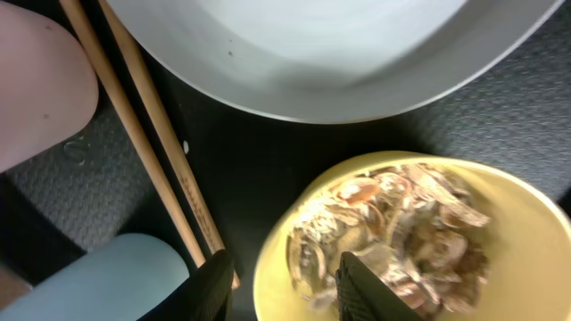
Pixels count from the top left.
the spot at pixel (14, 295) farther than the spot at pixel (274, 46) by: 7.0 centimeters
